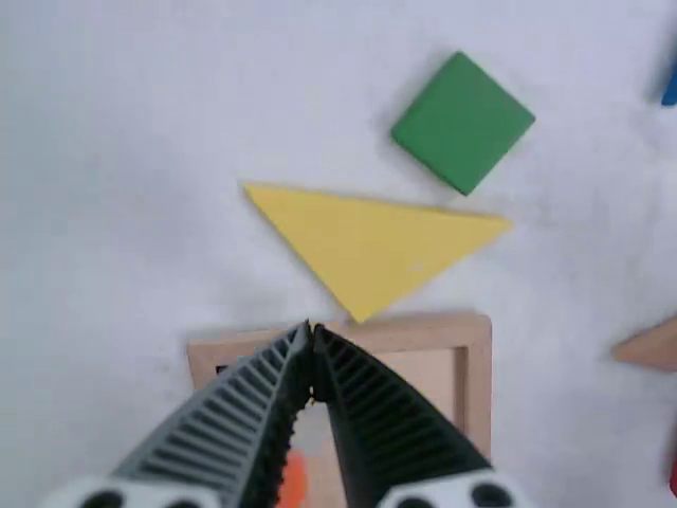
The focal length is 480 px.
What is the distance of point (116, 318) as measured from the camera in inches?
7.44

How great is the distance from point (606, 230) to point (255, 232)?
0.402 feet

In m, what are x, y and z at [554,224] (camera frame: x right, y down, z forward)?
(0.079, -0.008, 0.167)

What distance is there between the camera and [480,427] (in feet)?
0.654

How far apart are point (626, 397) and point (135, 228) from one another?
0.670 ft

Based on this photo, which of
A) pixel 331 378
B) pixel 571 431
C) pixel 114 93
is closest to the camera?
pixel 331 378

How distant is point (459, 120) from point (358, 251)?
2.15 inches

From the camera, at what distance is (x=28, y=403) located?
0.210m

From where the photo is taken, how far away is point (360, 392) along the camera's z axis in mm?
103

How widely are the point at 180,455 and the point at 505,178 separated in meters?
0.130

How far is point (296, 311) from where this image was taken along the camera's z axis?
0.184 m

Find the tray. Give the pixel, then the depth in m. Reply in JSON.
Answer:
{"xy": [478, 365], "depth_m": 0.186}

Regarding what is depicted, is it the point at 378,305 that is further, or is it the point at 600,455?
the point at 600,455

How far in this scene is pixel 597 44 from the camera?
145mm

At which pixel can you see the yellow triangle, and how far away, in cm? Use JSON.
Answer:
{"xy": [371, 246], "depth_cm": 16.8}

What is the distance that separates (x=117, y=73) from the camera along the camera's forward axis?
154 millimetres

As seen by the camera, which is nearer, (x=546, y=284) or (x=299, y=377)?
(x=299, y=377)

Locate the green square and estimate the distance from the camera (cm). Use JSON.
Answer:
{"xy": [463, 122], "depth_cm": 15.6}

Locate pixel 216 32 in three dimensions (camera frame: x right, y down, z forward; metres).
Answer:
(-0.034, -0.066, 0.148)

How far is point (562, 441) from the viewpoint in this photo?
207mm
